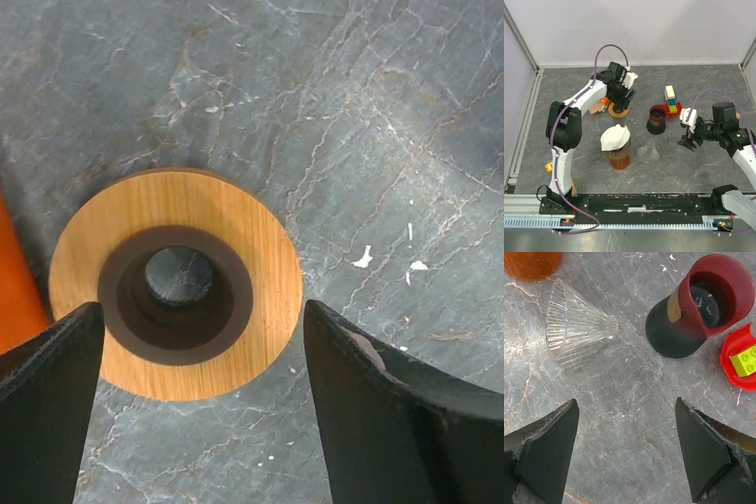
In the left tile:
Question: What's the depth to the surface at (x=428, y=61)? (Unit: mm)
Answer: About 179 mm

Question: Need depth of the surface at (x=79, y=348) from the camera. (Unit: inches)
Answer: About 4.5 in

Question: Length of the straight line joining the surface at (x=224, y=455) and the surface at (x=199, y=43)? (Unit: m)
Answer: About 0.198 m

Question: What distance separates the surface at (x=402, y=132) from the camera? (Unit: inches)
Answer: About 7.4 in

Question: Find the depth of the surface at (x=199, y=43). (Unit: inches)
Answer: About 6.6 in

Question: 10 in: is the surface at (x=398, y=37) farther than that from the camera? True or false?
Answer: False

